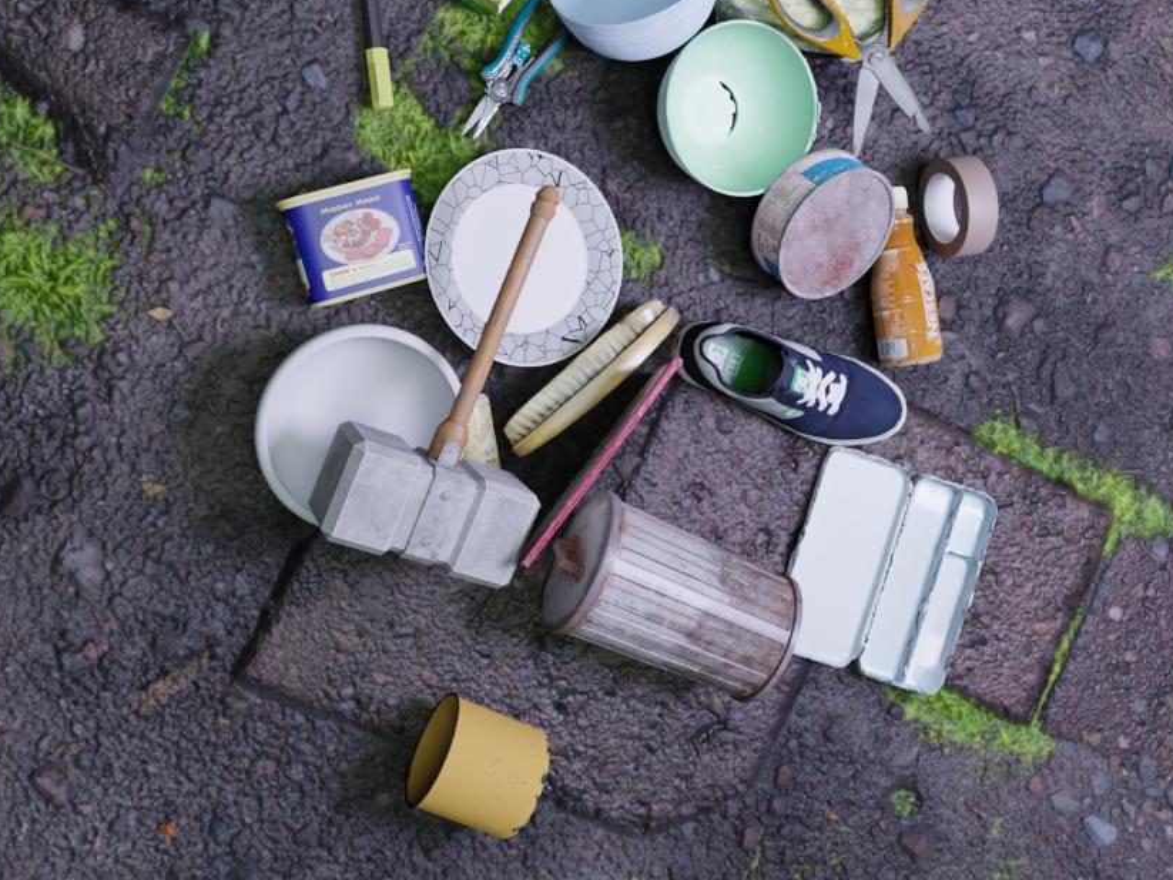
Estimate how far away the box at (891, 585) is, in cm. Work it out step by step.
Opposite edges: (904, 468), (838, 667)
Physical size parallel to the image plane ≈ 20.2 cm
Size in the image = √((904 - 838)² + (667 - 468)²) = 210 px
Focal length ≈ 1310 px
Depth = focal length · physical size / size in the image = 1310 · 20.2 / 210 = 126.0 cm
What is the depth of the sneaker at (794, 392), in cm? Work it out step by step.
Opposite edges: (681, 352), (906, 420)
Physical size parallel to the image plane ≈ 21.6 cm
Size in the image = √((906 - 681)² + (420 - 352)²) = 235 px
Depth = focal length · physical size / size in the image = 1310 · 21.6 / 235 = 120.4 cm
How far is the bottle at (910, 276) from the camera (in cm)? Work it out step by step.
Opposite edges: (894, 186), (918, 365)
Physical size parallel to the image plane ≈ 17.0 cm
Size in the image = √((918 - 894)² + (365 - 186)²) = 181 px
Depth = focal length · physical size / size in the image = 1310 · 17.0 / 181 = 123.0 cm
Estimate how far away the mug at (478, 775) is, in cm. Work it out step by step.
Opposite edges: (417, 743), (541, 793)
Physical size parallel to the image plane ≈ 11.5 cm
Size in the image = √((541 - 417)² + (793 - 743)²) = 134 px
Depth = focal length · physical size / size in the image = 1310 · 11.5 / 134 = 112.4 cm
